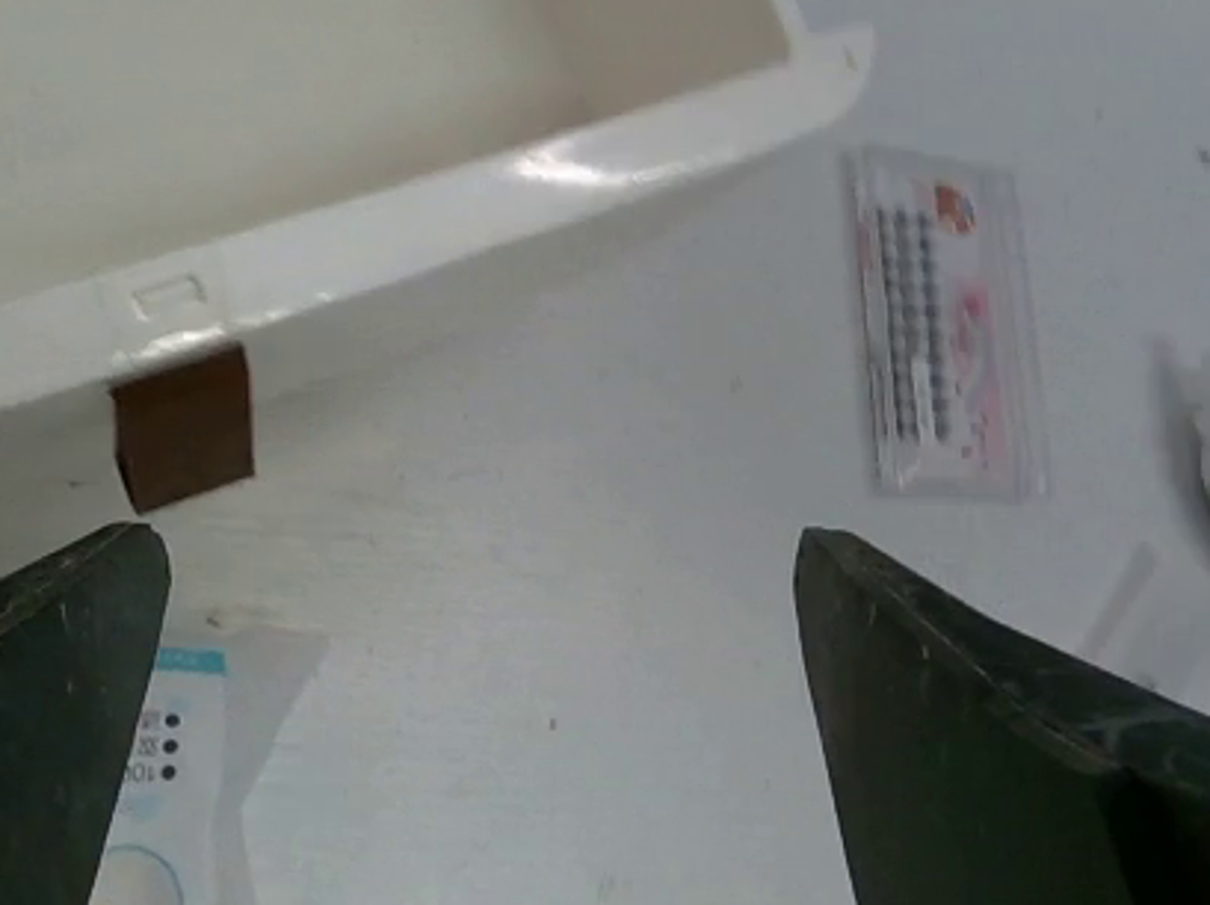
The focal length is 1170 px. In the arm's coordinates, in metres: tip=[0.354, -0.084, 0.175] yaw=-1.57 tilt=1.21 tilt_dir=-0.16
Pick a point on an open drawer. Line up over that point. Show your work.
Open drawer: pixel (480, 223)
Going straight down, the gripper lands at: (250, 656)
Error right in the image ≈ 0.005 m
Error up in the image ≈ 0.052 m
Image right, in the arm's axes = (cos(yaw), sin(yaw)) = (cos(-1.57), sin(-1.57)) = (0.001, -1.000)
Image up, in the arm's axes = (-sin(yaw), cos(yaw)) = (1.000, 0.001)
Move = error right × image right + error up × image up = 0.005 × (0.001, -1.000) + 0.052 × (1.000, 0.001) = (0.052, -0.005) m
Target = tip + move = (0.354, -0.084) + (0.052, -0.005) = (0.406, -0.089) m
Length of the move = √(0.052² + (-0.005)²) = 0.052 m
Lined up before moving (within 0.02 m)? 0.052 ≥ 0.02, so no
